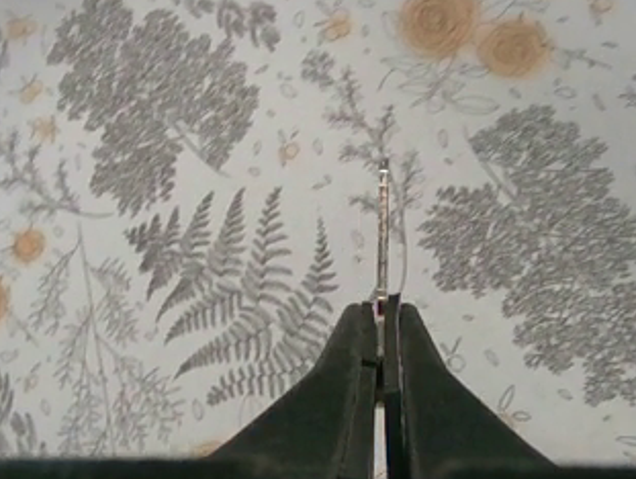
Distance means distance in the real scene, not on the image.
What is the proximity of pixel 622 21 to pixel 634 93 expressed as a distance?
0.03 meters

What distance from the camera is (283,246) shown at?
0.38 m

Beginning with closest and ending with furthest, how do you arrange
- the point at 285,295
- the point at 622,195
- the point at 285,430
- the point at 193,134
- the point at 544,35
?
the point at 285,430 → the point at 622,195 → the point at 544,35 → the point at 285,295 → the point at 193,134

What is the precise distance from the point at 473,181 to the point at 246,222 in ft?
0.37

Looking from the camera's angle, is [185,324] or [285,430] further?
[185,324]

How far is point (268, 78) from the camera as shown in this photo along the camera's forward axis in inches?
16.00

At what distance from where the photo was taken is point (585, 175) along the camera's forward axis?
1.068ft

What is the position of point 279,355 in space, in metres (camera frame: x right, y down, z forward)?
(-0.017, 0.052, 0.368)

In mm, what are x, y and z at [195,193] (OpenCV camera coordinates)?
(-61, -23, 409)

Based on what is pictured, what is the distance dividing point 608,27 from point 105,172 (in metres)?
0.27

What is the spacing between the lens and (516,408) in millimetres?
317

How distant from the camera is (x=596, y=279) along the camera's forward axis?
314 mm

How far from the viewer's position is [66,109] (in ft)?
1.51

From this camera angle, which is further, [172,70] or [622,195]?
[172,70]

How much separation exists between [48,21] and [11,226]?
124mm

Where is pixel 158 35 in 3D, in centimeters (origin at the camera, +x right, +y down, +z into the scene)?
(-8.6, -11.1, 44.5)

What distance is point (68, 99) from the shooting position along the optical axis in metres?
0.46

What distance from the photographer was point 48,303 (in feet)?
1.42

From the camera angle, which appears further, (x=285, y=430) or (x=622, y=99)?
(x=622, y=99)

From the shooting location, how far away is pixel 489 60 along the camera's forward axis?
1.170 feet

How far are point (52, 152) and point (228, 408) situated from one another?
0.18 metres

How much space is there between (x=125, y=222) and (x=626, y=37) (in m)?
0.26

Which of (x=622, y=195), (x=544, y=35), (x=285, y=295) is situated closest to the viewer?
(x=622, y=195)
